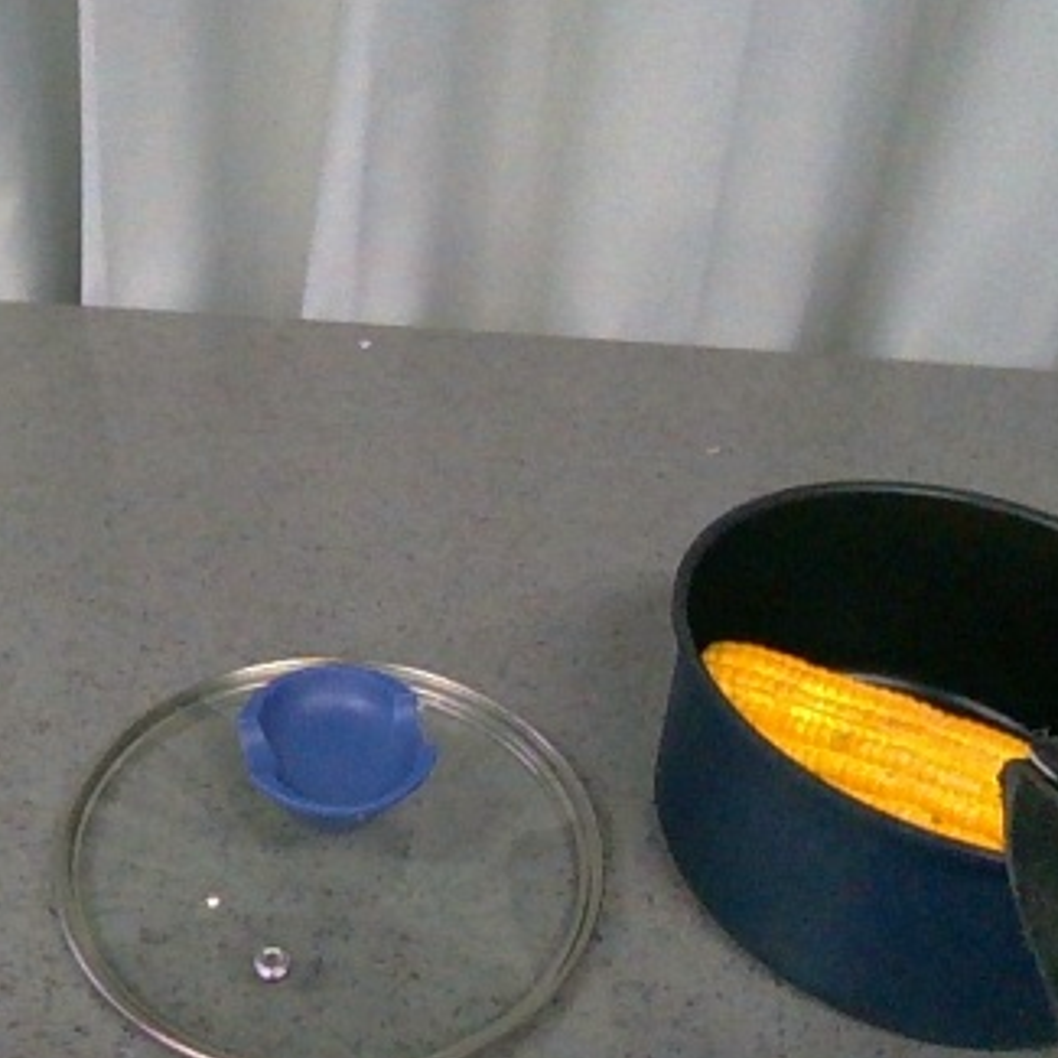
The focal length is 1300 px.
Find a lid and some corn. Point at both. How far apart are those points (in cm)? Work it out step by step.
Lid: at (278, 942), depth ≈ 38.1 cm
Corn: at (887, 747), depth ≈ 38.9 cm
Difference across the image ≈ 19.1 cm
Depth difference = 38.9 - 38.1 = 0.8 cm
Total distance = √(difference across the image² + depth difference²) = √(19.1² + 0.8²) = 19.1 cm
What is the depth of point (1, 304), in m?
0.772
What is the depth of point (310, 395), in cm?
68.0
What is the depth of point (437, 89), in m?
0.677
